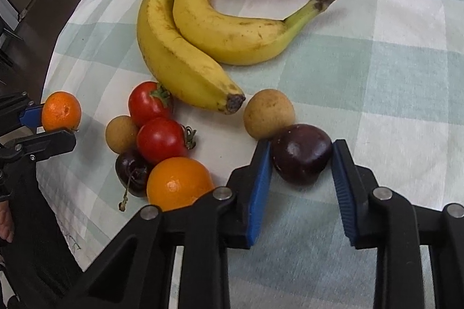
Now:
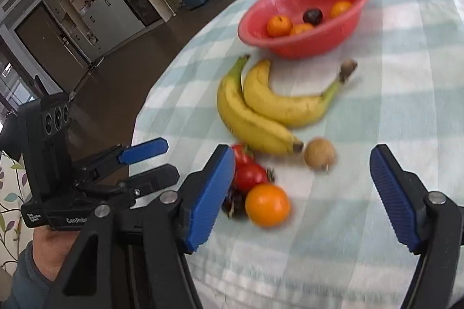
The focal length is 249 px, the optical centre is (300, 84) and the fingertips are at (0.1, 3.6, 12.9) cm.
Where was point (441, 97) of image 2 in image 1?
[455, 64]
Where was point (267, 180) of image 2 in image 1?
[183, 147]
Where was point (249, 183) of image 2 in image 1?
[156, 150]
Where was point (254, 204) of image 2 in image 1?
[160, 191]
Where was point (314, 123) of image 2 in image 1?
[265, 63]
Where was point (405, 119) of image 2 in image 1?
[406, 84]
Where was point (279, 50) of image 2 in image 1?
out of view
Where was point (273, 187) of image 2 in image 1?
[191, 164]
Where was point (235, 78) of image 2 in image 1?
out of view
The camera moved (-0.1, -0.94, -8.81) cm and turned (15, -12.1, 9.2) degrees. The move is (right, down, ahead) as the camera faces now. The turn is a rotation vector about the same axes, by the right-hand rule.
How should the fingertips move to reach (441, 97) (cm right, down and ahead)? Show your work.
Same point in image 1: (455, 64)
Lens distortion: noticeable, but triangulation still works here
Without the rotation = (455, 64) rotated by (-15, 12.1, -9.2) degrees = (539, 98)
Shift in x = 539 − 441 = 98 px
Pixels from centre = 539 − 300 = 239 px
Depth = (focal length × move right − pixels from centre × move ahead) ÷ shift = (249 × (-0.1) − 239 × (-8.81)) ÷ 98 = (-24.9 − (-2105.59)) ÷ 98 = 2080.69 ÷ 98 = 21.2 cm
Right of the camera ≈ 13.5 cm
Down from the camera ≈ 1.2 cm
From the fingertips = (right, down, depth) − fingertips = (13.5, 1.2, 21.2) − (0.1, 3.6, 12.9) = (13.4, -2.4, 8.3) cm
Between the fingers? no
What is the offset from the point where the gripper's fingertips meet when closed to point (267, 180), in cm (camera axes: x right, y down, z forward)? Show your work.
Same point in image 1: (183, 147)
Lens distortion: noticeable, but triangulation still works here
Without the rotation = (183, 147) rotated by (-15, 12.1, -9.2) degrees = (250, 231)
Shift in y = 231 − 180 = 51 px
Pixels from centre = 231 − 84 = 147 px
Depth = (focal length × move down − pixels from centre × move ahead) ÷ shift = (249 × (-0.94) − 147 × (-8.81)) ÷ 51 = (-234.06 − (-1295.07)) ÷ 51 = 1061.01 ÷ 51 = 20.8 cm
Right of the camera ≈ -3.0 cm
Down from the camera ≈ 8.5 cm
From the fingertips = (right, down, depth) − fingertips = (-3.0, 8.5, 20.8) − (0.1, 3.6, 12.9) = (-3.1, 4.9, 7.9) cm
Between the fingers? no
